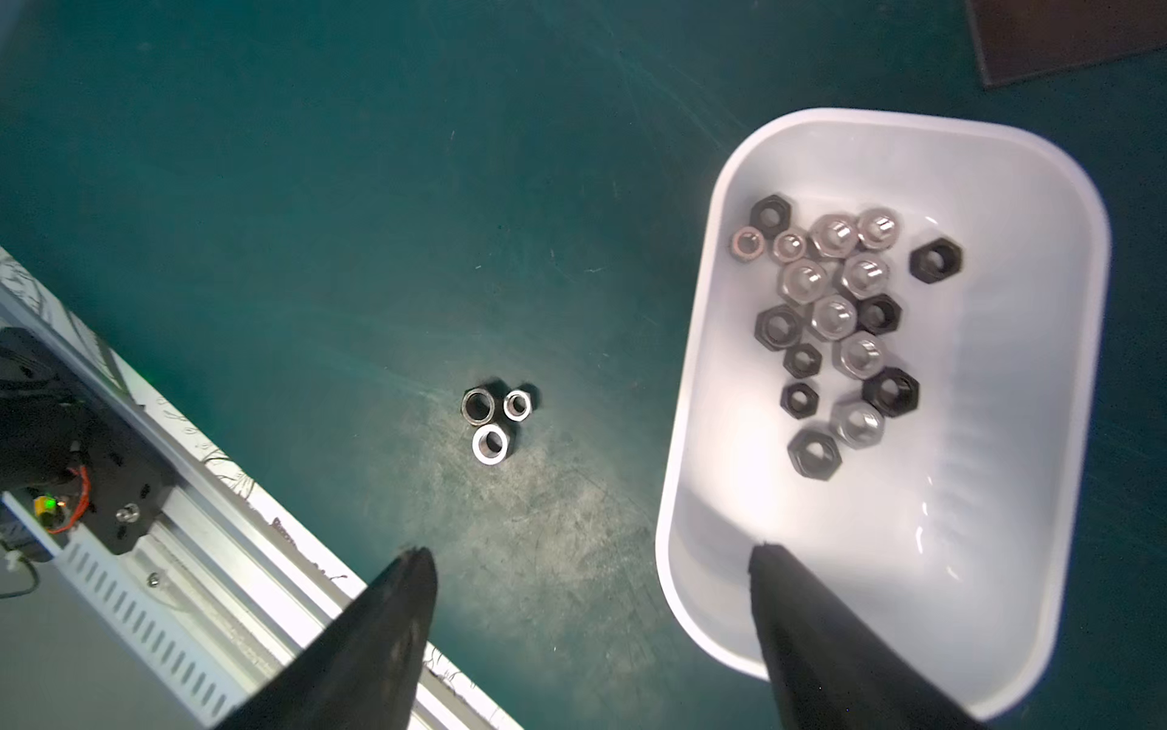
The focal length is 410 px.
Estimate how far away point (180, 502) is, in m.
0.304
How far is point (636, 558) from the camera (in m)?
0.258
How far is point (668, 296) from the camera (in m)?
0.262
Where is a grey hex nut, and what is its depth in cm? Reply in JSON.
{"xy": [812, 449], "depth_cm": 24.4}
